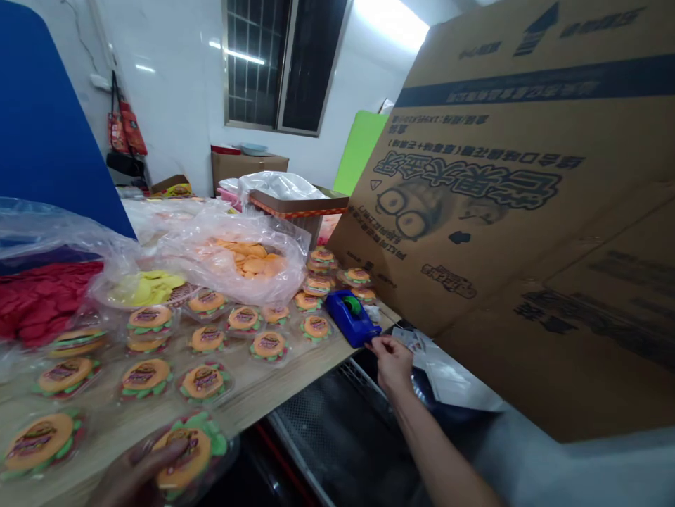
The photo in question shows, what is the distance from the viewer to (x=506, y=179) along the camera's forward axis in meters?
0.43

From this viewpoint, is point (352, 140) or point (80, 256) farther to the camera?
point (352, 140)

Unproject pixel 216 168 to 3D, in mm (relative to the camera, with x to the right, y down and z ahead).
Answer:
(-945, -892, 1575)

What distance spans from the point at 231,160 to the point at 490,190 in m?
1.77

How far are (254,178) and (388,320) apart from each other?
66.0 cm

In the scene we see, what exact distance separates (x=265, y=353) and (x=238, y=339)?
0.243 ft

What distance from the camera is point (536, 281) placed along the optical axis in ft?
1.41

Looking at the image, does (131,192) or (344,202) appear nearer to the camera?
(344,202)

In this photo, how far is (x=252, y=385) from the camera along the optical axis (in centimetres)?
34.6

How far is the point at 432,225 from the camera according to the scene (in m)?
0.53

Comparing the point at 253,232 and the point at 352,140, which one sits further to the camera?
the point at 352,140

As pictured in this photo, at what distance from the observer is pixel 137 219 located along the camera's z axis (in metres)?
0.59

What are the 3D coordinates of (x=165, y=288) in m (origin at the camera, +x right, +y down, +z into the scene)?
(-0.412, 0.114, 0.460)

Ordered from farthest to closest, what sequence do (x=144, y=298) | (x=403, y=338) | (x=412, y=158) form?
(x=403, y=338), (x=412, y=158), (x=144, y=298)

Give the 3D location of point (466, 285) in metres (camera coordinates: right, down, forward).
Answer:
(0.248, 0.084, 0.502)

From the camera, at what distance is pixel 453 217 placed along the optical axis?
1.632ft

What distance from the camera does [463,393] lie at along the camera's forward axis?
28.61 inches

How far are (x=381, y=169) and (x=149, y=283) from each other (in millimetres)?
684

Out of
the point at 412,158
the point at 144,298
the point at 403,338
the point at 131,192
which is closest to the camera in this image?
the point at 144,298

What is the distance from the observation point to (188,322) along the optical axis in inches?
16.01

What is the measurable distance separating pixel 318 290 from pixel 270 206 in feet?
1.01

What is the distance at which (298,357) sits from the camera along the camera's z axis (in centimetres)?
41.6

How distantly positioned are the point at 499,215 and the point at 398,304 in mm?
338
